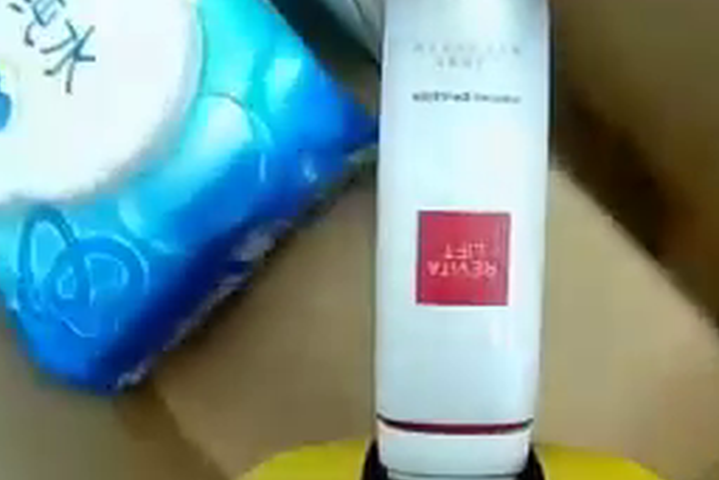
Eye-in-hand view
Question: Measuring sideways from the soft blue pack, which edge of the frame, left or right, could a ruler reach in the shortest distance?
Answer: Left

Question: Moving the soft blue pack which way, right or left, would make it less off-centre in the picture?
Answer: Right

